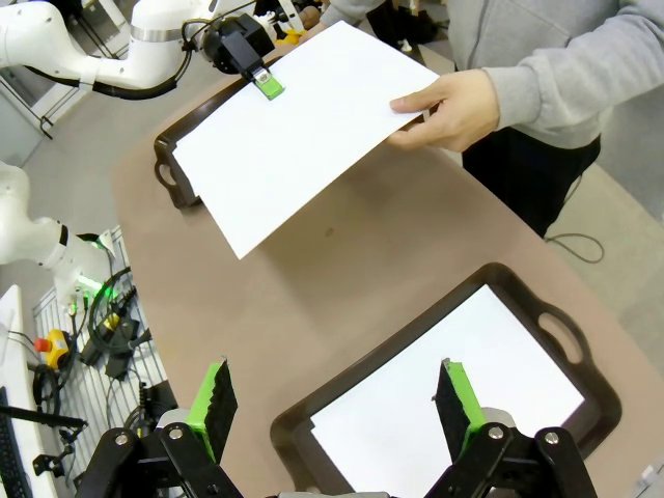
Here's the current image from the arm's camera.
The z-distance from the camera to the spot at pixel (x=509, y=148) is 67.3 centimetres.
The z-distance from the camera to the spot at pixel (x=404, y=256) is 54.3 centimetres.
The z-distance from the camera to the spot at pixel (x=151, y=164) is 80.2 centimetres.
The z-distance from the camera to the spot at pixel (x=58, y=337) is 77.6 centimetres.
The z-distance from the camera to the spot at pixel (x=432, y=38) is 210.0 centimetres.
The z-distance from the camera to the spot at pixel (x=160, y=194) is 74.7 centimetres.
